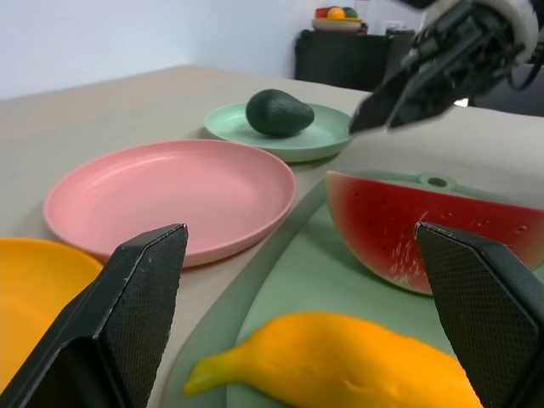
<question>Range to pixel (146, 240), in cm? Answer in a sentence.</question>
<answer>Pixel (146, 240) is at a depth of 7.6 centimeters.</answer>
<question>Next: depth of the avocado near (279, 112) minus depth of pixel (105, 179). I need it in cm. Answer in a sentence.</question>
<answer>From the camera, the avocado near (279, 112) is more distant than pixel (105, 179) by 8.9 centimeters.</answer>
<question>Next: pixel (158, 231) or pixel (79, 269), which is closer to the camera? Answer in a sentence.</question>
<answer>Between pixel (158, 231) and pixel (79, 269), the lens is nearest to pixel (158, 231).</answer>
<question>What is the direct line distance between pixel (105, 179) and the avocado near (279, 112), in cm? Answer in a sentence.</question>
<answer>The 3D distance between pixel (105, 179) and the avocado near (279, 112) comes to 19.1 centimeters.</answer>
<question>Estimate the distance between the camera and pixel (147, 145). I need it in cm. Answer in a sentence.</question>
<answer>The camera depth at pixel (147, 145) is 31.8 centimeters.</answer>
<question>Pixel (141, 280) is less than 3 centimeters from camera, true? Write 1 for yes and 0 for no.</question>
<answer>0</answer>
